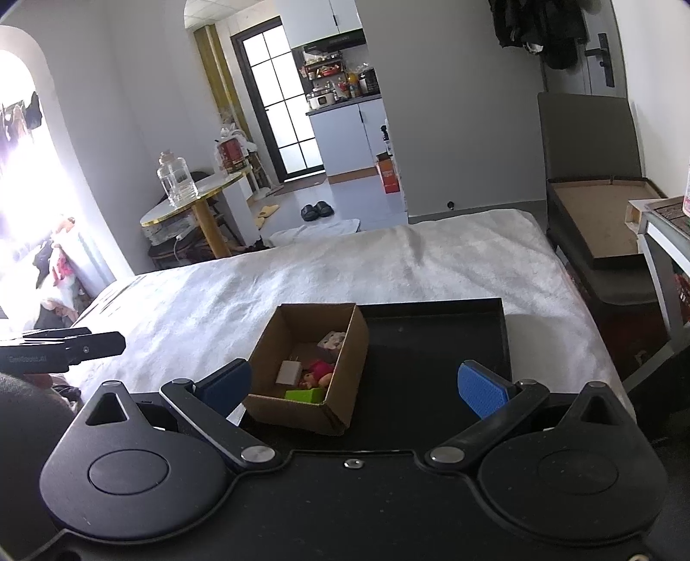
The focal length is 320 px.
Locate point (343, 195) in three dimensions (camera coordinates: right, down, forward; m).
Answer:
(-0.075, -0.680, 2.485)

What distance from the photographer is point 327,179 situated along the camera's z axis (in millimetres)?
2948

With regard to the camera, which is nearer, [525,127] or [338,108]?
[525,127]

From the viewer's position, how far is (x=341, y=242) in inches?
34.69

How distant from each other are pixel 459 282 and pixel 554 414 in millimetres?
556

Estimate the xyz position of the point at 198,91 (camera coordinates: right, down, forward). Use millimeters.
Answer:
(-965, -1186, 1573)

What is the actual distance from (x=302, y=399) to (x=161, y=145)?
189.0cm

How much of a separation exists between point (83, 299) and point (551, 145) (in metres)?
2.88

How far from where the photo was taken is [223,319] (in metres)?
0.72

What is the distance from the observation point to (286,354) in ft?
1.74

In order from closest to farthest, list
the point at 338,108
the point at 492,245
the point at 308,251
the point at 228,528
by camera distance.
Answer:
the point at 228,528, the point at 492,245, the point at 308,251, the point at 338,108

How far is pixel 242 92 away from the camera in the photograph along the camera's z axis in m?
2.72

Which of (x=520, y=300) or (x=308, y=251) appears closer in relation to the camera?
(x=520, y=300)

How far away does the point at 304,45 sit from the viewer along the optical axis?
2.16m

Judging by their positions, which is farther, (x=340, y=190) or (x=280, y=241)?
(x=340, y=190)

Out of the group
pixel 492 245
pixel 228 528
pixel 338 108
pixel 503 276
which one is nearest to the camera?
pixel 228 528

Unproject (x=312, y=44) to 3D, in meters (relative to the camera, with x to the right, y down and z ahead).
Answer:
(-0.345, -2.017, 2.174)

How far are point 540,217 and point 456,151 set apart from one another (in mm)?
536

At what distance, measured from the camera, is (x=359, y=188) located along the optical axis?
2528 mm

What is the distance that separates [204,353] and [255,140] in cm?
300.0

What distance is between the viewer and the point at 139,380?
0.59m

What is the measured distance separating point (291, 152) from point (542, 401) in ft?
11.27

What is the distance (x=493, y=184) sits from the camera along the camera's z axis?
1.54 meters
